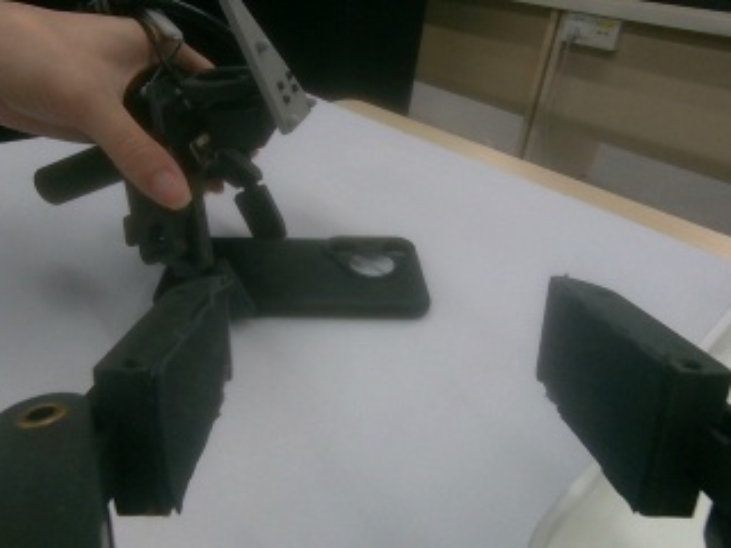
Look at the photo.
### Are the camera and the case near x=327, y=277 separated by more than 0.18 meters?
Yes.

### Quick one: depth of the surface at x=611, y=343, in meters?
Around 0.082 meters.

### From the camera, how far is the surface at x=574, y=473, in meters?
Around 0.217 meters.

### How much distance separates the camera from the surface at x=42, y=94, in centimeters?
Around 21.5 centimeters.

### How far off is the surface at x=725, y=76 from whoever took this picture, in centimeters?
Around 133.5 centimeters.

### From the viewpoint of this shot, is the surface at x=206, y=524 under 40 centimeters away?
Yes.

